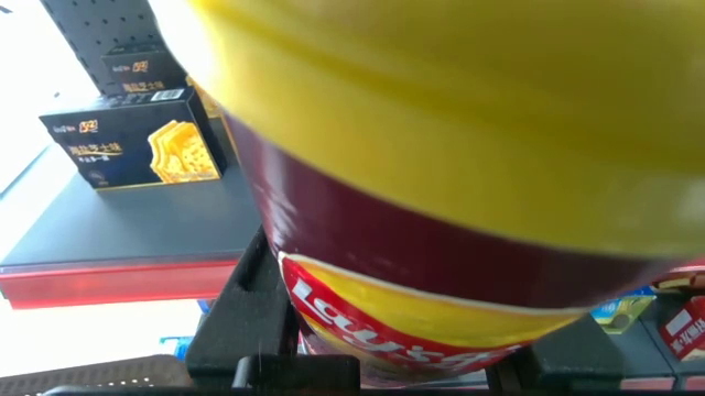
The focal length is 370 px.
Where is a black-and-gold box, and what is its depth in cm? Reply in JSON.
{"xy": [138, 138], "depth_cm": 37.7}
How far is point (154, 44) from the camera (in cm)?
45.1
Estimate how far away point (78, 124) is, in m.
0.367
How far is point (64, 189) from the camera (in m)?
0.431
